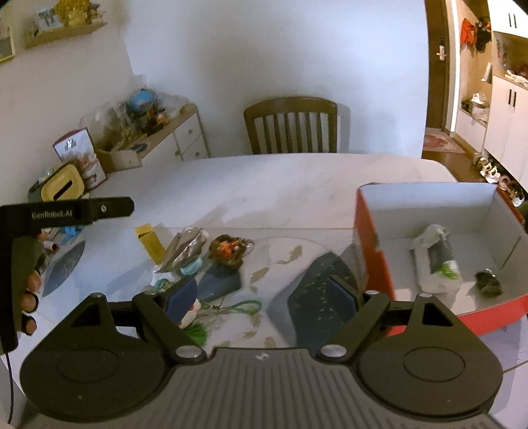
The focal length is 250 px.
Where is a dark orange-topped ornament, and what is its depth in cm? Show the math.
Position in the image: (228, 250)
Edge pixels: (212, 241), (244, 257)
Apparent size = √((244 - 212)² + (257 - 241)²) = 36 px
Actual size ≈ 6.3 cm
Depth = focal length · actual size / apparent size = 250 · 6.3 / 36 = 43.8 cm
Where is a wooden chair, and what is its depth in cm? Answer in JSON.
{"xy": [292, 123], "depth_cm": 117.1}
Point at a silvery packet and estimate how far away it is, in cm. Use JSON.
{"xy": [183, 246], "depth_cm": 35.5}
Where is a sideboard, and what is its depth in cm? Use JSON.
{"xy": [158, 139], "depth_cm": 96.2}
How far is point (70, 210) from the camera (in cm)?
12.8
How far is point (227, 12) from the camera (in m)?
0.885
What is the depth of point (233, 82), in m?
1.145
